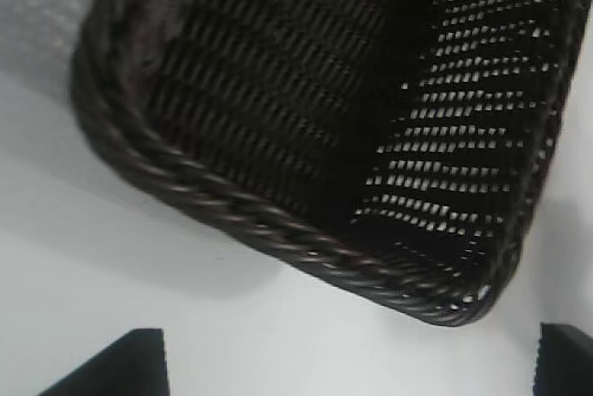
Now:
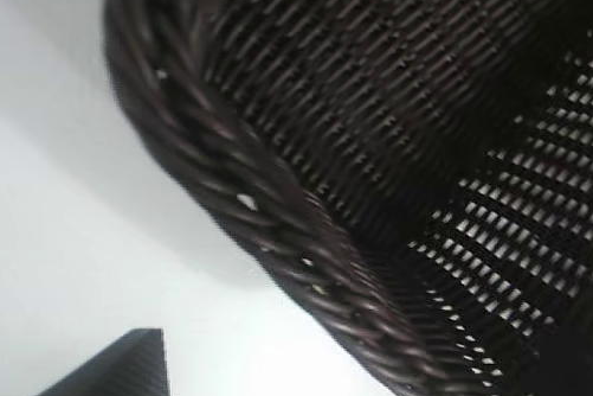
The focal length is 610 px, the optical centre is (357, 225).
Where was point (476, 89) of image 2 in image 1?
[362, 76]
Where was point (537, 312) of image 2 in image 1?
[464, 215]
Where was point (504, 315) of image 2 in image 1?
[442, 228]
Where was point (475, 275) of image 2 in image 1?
[412, 211]
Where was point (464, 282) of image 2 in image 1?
[406, 219]
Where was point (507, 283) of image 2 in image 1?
[436, 205]
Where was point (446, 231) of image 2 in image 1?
[380, 190]
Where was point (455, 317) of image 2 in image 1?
[408, 246]
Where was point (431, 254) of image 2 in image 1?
[375, 211]
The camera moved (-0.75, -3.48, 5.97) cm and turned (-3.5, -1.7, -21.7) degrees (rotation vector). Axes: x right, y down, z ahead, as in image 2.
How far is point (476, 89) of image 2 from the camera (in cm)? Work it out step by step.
Match in image 1: (362, 76)
Lens distortion: small
Corrected for the turn = (362, 76) rotated by (3.5, 1.7, 21.7) degrees = (443, 53)
Parallax in y = 53 - 89 = -36 px
Pixels from centre = 53 - 225 = -172 px
Depth = (focal length * move down - pixels from centre * move ahead) / parallax = (610 * (-3.48) - (-172) * 5.97) / (-36) = (-2122.8 - (-1026.84)) / (-36) = -1095.96 / (-36) = 30.4 cm
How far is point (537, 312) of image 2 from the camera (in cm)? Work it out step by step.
Match in image 1: (464, 215)
Lens distortion: small
Corrected for the turn = (464, 215) rotated by (3.5, 1.7, 21.7) degrees = (486, 222)
Parallax in y = 222 - 312 = -90 px
Pixels from centre = 222 - 225 = -3 px
Depth = (focal length * move down - pixels from centre * move ahead) / parallax = (610 * (-3.48) - (-3) * 5.97) / (-90) = (-2122.8 - (-17.91)) / (-90) = -2104.89 / (-90) = 23.4 cm
